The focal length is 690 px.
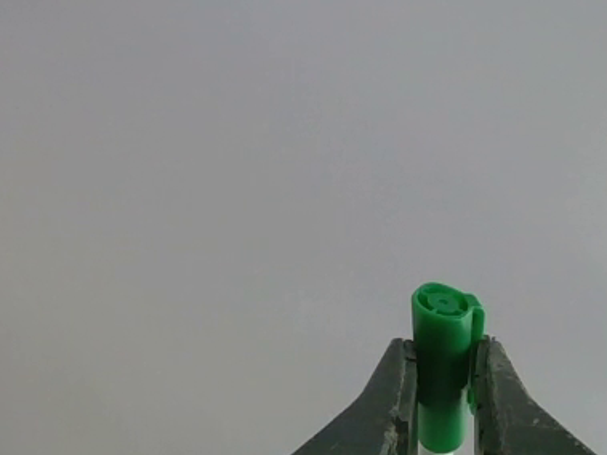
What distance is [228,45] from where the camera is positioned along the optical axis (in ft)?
2.627

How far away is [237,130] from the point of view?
0.799 meters

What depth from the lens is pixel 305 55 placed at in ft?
2.611

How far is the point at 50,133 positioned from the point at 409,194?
389 mm

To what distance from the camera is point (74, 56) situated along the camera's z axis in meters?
0.809

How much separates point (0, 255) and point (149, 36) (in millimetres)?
282

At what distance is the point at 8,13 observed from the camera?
0.814m

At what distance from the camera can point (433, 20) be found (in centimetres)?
78.9

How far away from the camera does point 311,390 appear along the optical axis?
0.789m

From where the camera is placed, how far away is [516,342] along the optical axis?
77.7cm

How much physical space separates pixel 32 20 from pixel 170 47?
14.2 cm

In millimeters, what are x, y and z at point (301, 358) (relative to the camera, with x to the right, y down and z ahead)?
(1, 147, 790)

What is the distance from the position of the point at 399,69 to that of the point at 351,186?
0.472 feet

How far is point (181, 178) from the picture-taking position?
2.629 ft

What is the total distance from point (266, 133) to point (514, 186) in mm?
288

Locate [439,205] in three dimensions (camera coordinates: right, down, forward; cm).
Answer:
(15.7, -2.5, 78.5)

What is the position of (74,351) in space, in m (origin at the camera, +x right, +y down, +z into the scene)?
(-0.240, 0.135, 0.803)

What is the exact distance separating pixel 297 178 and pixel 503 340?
0.301 metres
